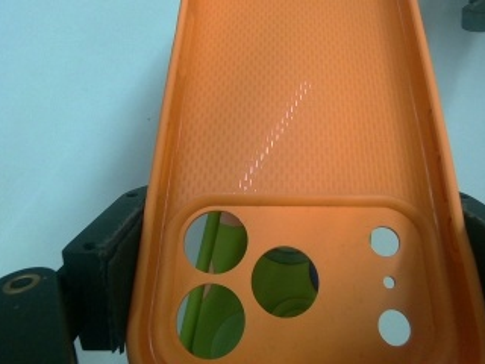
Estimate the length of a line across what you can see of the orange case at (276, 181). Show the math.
Real size ~ 7.1 cm
Edge pixels: (150, 181), (455, 181)
Apparent size = 455 - 150 = 305 px
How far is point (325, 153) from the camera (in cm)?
8.4
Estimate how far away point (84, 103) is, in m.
0.18
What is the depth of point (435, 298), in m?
0.07
